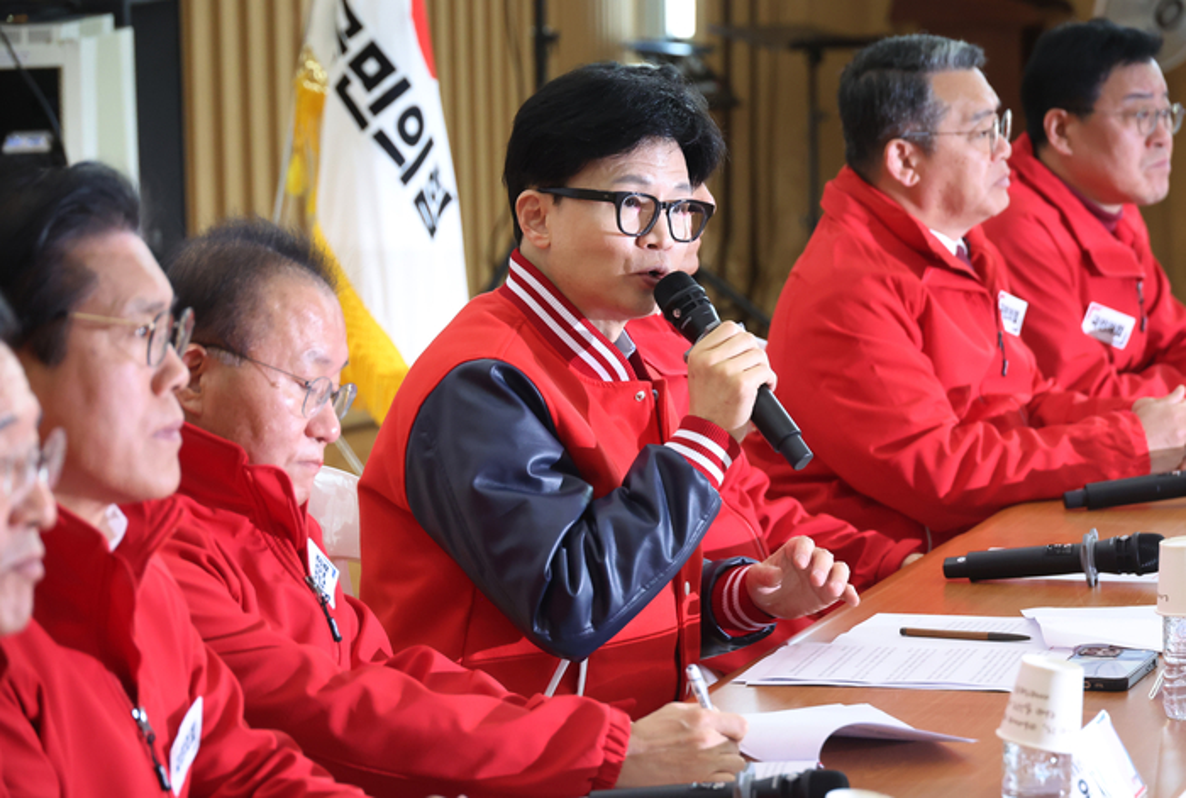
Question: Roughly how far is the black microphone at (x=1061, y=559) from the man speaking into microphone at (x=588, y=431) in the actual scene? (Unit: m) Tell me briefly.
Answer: 0.55 m or so.

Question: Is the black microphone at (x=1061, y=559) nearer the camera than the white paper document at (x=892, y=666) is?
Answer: No

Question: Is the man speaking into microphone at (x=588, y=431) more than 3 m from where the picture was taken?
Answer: No

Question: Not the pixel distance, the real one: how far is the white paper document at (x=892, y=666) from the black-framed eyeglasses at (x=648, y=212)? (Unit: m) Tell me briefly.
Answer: Looks like 0.53 m.

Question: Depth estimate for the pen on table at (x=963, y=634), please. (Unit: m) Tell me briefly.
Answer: Roughly 1.80 m from the viewpoint.

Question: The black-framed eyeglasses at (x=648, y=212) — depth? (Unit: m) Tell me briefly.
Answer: Maybe 1.91 m.

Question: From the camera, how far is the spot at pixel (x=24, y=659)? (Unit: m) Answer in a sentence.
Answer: I'd say 1.30 m.

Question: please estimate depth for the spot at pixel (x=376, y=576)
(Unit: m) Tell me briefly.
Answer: Roughly 1.92 m from the viewpoint.

